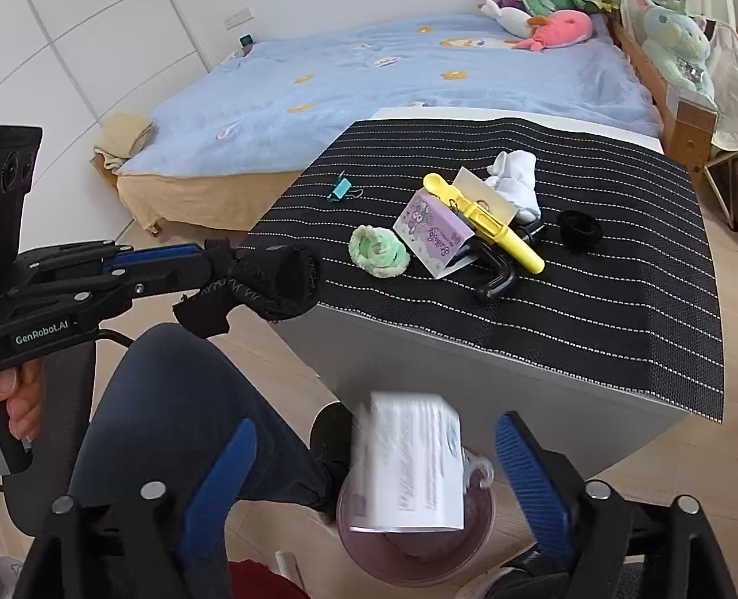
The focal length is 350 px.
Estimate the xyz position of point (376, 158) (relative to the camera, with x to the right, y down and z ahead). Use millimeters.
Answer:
(8, -159, 375)

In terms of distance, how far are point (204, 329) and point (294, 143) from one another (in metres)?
0.595

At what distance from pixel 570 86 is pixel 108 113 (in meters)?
2.219

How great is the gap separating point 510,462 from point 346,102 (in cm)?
77.8

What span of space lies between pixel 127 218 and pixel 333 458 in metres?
1.959

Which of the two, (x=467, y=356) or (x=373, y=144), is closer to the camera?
(x=467, y=356)

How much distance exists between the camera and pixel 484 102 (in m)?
0.498

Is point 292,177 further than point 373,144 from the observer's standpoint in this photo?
Yes

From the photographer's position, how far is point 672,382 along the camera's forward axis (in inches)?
5.82

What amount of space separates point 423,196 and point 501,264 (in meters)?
0.077

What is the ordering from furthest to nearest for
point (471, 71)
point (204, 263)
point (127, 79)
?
point (127, 79)
point (471, 71)
point (204, 263)

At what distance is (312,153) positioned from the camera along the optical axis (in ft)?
2.120

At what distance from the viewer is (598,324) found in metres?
0.188

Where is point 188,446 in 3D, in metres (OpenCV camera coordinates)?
(-0.142, 0.113, 0.233)

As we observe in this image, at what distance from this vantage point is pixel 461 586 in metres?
0.449

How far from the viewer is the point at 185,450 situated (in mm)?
230

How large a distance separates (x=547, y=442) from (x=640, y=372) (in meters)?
0.152

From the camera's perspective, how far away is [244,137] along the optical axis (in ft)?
2.458

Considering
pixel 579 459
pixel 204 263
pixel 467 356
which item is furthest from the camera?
pixel 579 459

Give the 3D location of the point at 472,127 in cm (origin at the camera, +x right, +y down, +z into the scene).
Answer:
(12.0, -20.5, 36.9)

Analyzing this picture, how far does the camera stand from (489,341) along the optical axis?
8.07 inches

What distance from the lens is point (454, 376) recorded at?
25.5cm

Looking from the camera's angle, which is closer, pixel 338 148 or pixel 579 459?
pixel 579 459
